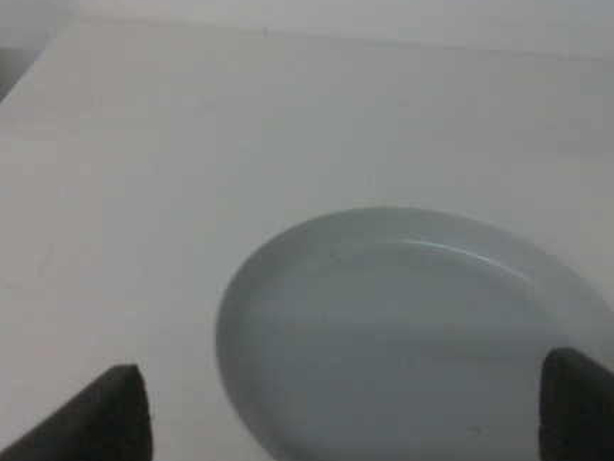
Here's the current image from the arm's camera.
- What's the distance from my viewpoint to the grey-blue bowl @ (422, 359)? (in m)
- 0.288 m
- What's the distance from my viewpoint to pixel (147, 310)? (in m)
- 0.306 m
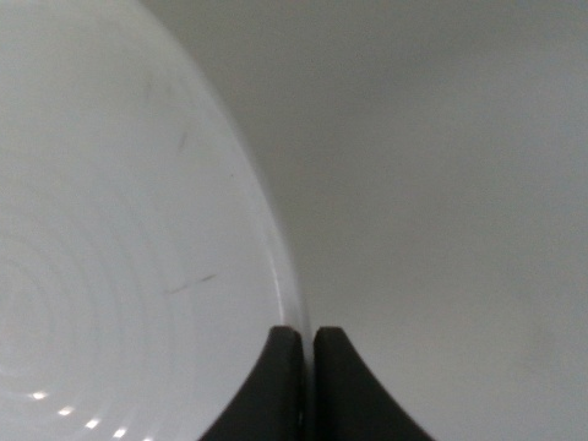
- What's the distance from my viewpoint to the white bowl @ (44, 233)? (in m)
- 0.131 m
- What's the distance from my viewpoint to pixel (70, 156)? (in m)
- 0.127 m
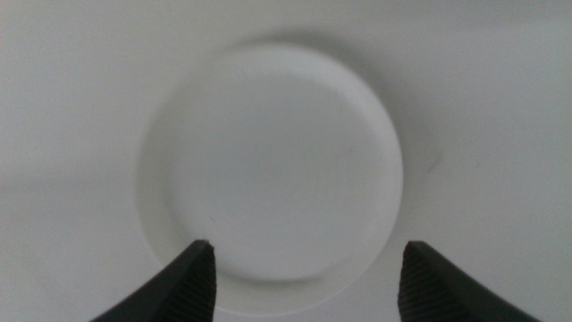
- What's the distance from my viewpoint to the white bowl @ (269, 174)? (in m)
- 0.286 m
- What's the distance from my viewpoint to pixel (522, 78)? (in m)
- 0.267 m
